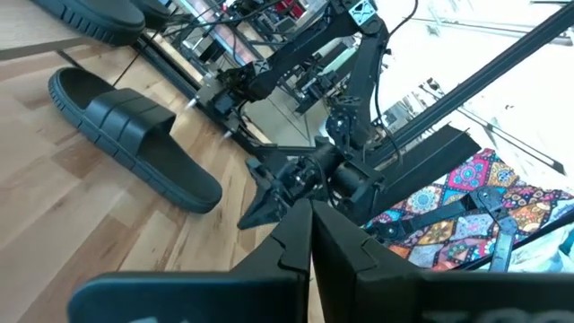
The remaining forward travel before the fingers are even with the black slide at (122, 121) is 26 centimeters.
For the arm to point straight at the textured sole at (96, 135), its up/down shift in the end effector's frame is 3 centimeters down.
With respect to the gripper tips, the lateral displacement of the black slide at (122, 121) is 22 centimeters left.
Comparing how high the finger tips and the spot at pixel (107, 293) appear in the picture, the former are higher.
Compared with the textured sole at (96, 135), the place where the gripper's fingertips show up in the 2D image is lower.
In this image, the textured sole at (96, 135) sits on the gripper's left.
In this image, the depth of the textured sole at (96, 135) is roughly 36 centimeters.
